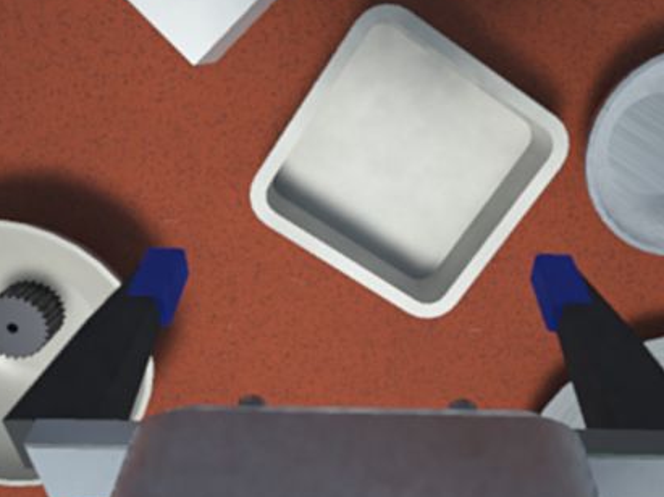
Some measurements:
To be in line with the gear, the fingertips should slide 18 centimeters left.
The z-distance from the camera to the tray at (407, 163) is 34 centimeters.
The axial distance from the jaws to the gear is 11 centimeters.
